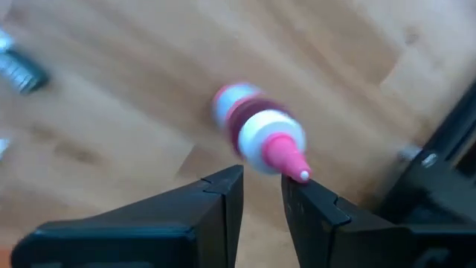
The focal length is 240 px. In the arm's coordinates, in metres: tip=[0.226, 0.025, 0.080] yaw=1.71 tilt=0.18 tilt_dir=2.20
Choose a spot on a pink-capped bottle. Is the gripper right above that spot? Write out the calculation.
Pink-capped bottle: at (256, 134)
Where the gripper would land: (266, 174)
Error right in the picture ≈ -0.004 m
Error up in the picture ≈ 0.020 m
Picture right, in the arm's axes = (cos(yaw), sin(yaw)) = (cos(1.71), sin(1.71)) = (-0.139, 0.990)
Picture up, in the arm's axes = (-sin(yaw), cos(yaw)) = (-0.990, -0.139)
Move = error right × picture right + error up × picture up = -0.004 × (-0.139, 0.990) + 0.020 × (-0.990, -0.139) = (-0.019, -0.007) m
New position = tip + move = (0.226, 0.025) + (-0.019, -0.007) = (0.207, 0.018) m
Distance to move = √((-0.019)² + (-0.007)²) = 0.02025 m
Lined up (within 0.02 m)? 0.02025 ≥ 0.02, so no
